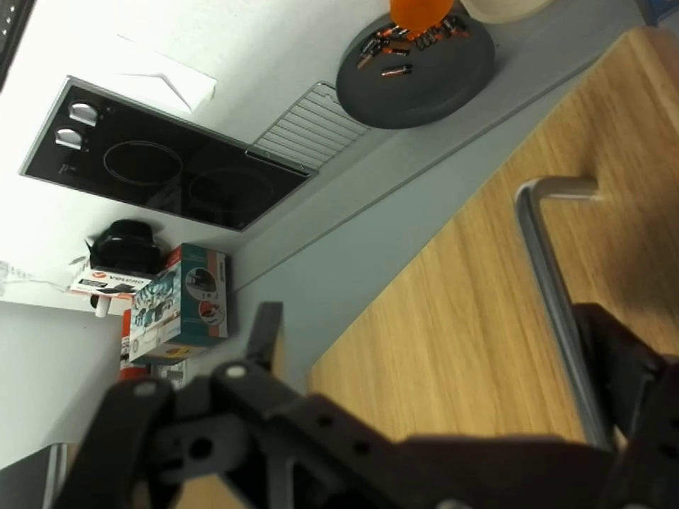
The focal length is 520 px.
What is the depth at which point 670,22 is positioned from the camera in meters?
0.696

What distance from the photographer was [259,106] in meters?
0.897

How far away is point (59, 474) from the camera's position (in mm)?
358

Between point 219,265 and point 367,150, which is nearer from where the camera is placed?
point 367,150

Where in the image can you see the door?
(467, 317)

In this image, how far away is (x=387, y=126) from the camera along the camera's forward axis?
3.077 feet

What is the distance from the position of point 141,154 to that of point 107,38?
26.2 cm

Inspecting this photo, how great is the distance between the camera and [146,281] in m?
1.328

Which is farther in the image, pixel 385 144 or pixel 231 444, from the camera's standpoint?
pixel 385 144

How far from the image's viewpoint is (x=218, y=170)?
3.407 ft

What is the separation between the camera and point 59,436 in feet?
4.736

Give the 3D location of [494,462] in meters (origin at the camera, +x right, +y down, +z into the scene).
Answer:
(0.027, 0.036, 0.092)

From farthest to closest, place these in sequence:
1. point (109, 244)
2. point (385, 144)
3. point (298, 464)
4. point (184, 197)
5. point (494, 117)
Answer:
1. point (109, 244)
2. point (184, 197)
3. point (385, 144)
4. point (494, 117)
5. point (298, 464)

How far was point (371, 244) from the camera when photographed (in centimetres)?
102.8

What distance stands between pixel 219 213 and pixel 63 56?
501 mm

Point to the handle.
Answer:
(548, 283)

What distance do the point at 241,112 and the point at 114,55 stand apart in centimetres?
22.1

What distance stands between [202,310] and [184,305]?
47 millimetres

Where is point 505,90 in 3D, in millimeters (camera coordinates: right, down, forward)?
(272, -271, 865)

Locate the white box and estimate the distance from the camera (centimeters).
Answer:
(109,281), 130.1 centimeters
